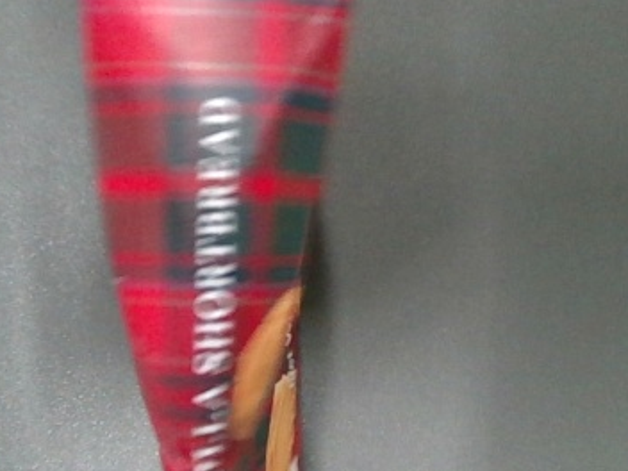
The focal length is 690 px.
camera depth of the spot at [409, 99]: 21.5 centimetres
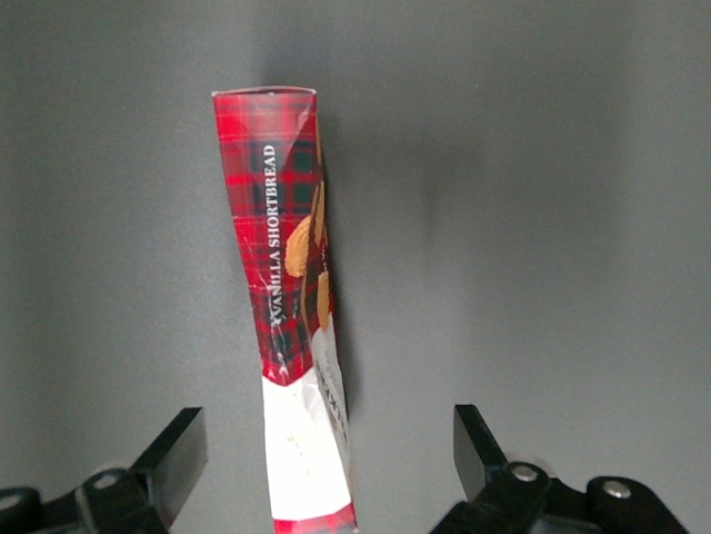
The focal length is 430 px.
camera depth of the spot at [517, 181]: 29.2 centimetres
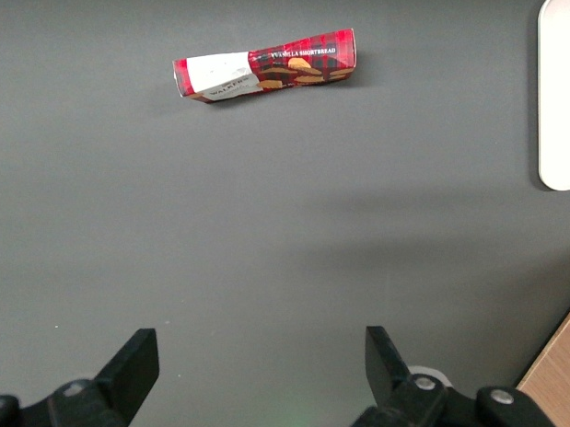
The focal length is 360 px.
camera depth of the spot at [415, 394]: 9.9 centimetres
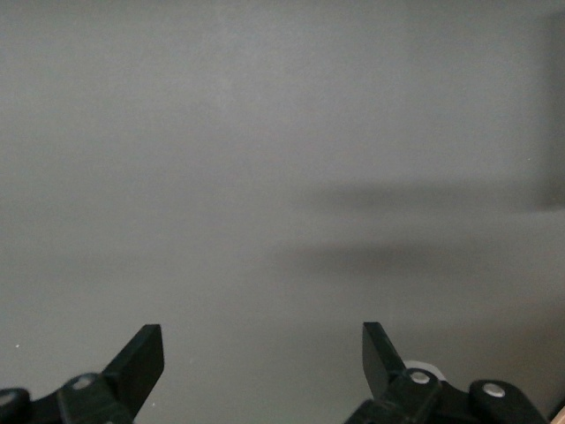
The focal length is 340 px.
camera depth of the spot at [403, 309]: 47.7 centimetres
